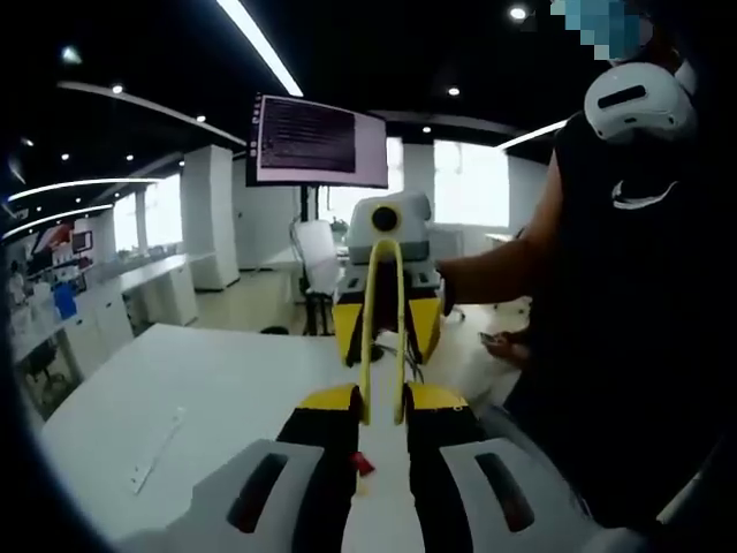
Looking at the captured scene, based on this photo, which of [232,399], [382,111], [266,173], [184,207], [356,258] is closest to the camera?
[356,258]

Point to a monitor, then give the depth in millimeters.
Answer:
(317, 141), 749 millimeters

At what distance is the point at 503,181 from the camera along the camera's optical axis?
4224mm

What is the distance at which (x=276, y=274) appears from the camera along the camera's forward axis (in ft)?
15.090

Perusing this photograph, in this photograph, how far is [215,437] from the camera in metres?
0.362

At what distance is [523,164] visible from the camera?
406.2 cm

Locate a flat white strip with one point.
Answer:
[156,449]

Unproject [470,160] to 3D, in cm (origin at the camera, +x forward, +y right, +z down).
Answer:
(416.6, 181.9, -235.7)

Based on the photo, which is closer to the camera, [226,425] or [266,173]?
[226,425]

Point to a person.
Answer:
[622, 288]

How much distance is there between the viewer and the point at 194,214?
10.820 ft

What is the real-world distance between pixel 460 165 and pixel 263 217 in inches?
158.26

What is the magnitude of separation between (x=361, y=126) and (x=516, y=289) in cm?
88.3

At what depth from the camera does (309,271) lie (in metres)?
0.874

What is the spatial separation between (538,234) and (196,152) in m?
4.965

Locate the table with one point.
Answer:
(173, 392)

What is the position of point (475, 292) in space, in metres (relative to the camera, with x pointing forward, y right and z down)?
(0.325, 0.136, 0.017)

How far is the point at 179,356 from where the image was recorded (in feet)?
2.030

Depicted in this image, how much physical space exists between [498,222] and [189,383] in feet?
16.958

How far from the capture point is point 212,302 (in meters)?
3.124

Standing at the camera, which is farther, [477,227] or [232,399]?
[477,227]
